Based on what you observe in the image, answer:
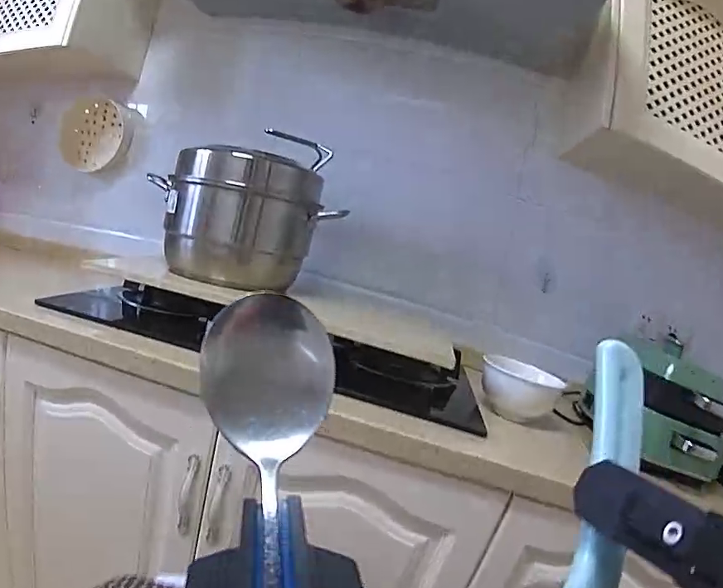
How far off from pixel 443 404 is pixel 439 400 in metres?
0.02

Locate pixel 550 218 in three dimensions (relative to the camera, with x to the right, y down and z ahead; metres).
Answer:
(0.445, -0.188, 1.138)

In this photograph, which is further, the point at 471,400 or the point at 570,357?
the point at 570,357

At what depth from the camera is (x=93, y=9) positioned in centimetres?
95.6

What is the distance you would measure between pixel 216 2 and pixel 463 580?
52.68 inches

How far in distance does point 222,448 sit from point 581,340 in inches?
34.75

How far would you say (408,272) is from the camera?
1188 mm

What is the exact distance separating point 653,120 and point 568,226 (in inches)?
15.08

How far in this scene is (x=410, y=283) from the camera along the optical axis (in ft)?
3.90

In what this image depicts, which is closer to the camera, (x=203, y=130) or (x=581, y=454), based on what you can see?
(x=581, y=454)

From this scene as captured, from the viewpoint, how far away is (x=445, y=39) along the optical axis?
1115 millimetres

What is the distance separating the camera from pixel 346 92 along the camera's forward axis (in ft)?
3.85

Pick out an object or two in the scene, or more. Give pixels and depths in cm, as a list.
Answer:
- white bowl [521, 385]: 78.1 cm
- steel pot [241, 217]: 85.9 cm
- spoon [268, 375]: 13.5 cm
- black hob [395, 379]: 84.8 cm

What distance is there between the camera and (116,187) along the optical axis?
125.8 cm

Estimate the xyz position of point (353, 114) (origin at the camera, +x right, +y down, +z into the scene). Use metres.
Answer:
(-0.005, -0.432, 1.175)

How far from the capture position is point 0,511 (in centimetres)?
73.4

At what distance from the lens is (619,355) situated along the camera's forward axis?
0.505 feet
